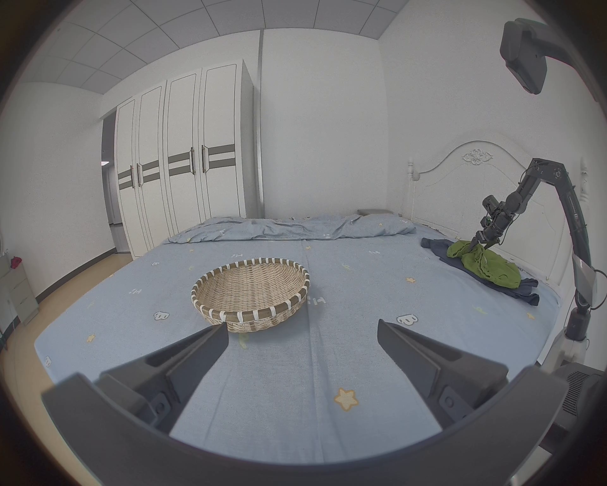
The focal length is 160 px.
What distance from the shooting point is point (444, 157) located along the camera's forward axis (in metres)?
0.893

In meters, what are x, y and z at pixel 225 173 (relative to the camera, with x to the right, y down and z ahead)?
(-0.661, -0.588, 1.244)

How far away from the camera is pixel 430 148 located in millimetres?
1022

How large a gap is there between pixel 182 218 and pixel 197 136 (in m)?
0.752

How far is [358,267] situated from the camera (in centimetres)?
57.3

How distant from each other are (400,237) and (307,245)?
1.852 feet

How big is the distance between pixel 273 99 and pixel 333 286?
2.065 m

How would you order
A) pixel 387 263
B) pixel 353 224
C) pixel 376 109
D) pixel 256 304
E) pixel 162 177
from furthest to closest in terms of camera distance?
pixel 376 109, pixel 162 177, pixel 353 224, pixel 387 263, pixel 256 304

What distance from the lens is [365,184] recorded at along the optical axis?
1860mm

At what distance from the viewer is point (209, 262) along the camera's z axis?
2.045 ft

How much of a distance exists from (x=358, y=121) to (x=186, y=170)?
6.272ft

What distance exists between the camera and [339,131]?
5.386ft

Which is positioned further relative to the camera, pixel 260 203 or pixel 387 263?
pixel 260 203

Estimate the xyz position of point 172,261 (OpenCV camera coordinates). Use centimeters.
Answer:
(-60.8, 8.3, 63.6)

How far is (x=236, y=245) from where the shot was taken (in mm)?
822

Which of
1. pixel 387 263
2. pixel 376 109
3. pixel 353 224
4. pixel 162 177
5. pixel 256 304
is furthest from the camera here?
pixel 376 109

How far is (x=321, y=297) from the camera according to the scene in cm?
41.8

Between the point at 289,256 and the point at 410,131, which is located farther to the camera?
the point at 410,131

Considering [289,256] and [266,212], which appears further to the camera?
[266,212]

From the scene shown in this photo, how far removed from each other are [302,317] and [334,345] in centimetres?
9.9

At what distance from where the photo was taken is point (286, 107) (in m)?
1.518

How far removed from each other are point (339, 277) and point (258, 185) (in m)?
1.592

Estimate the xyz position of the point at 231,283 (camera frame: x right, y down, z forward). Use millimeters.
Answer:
(-213, 120, 455)
